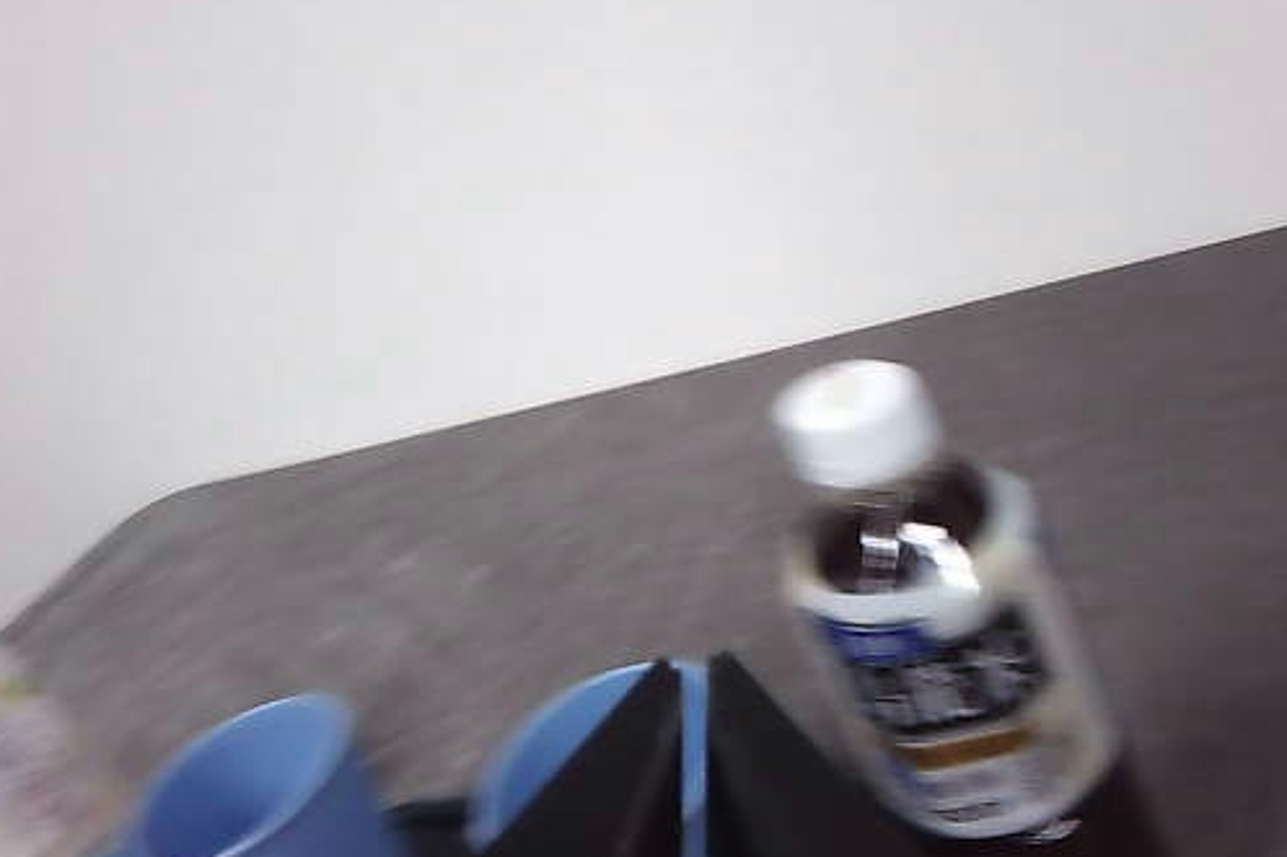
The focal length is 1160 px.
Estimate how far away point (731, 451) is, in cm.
72.2
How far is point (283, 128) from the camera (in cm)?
84.9
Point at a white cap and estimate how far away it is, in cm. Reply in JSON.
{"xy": [855, 425], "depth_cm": 25.5}
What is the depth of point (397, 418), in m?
0.956
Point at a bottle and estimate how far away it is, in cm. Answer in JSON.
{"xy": [917, 581], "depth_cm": 25.6}
